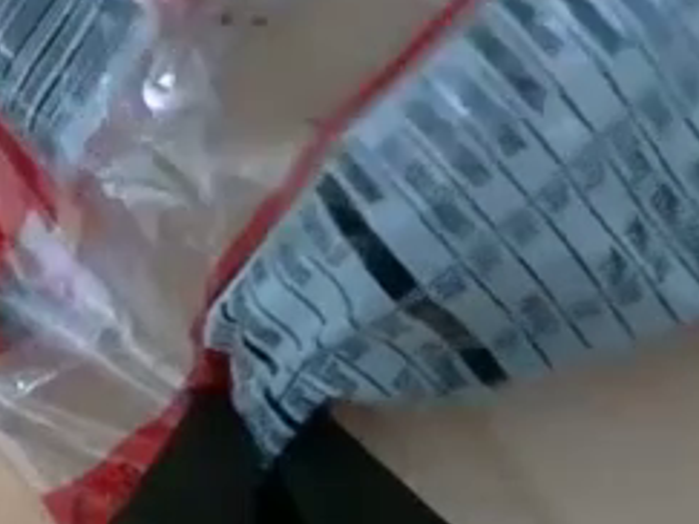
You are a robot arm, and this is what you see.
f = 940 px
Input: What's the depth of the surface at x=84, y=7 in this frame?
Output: The surface at x=84, y=7 sits 11.2 cm from the camera.
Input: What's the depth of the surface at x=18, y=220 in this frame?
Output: The surface at x=18, y=220 sits 12.2 cm from the camera.
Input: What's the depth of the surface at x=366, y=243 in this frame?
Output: The surface at x=366, y=243 sits 10.0 cm from the camera.
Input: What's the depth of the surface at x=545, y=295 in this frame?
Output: The surface at x=545, y=295 sits 10.2 cm from the camera.
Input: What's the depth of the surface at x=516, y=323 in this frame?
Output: The surface at x=516, y=323 sits 10.3 cm from the camera.
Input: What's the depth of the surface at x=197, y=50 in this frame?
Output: The surface at x=197, y=50 sits 11.3 cm from the camera.
